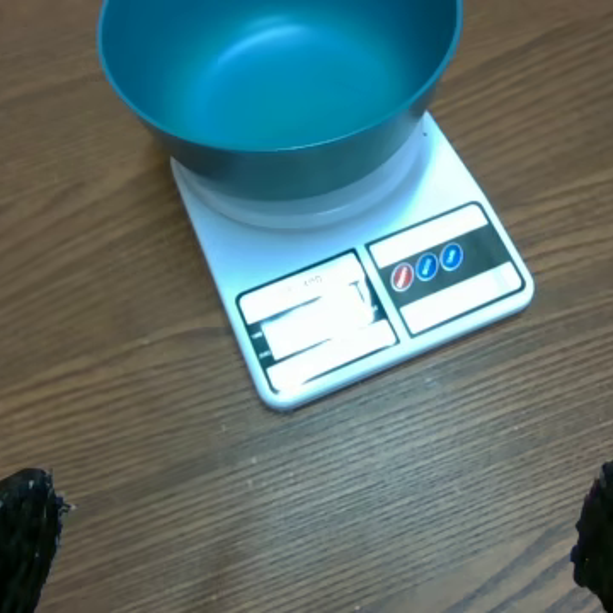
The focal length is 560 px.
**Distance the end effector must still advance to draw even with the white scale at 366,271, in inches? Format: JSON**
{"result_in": 7.7}

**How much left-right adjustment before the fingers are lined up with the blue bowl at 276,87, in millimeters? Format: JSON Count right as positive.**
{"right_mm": -30}

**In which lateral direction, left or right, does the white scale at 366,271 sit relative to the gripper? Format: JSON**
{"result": "right"}

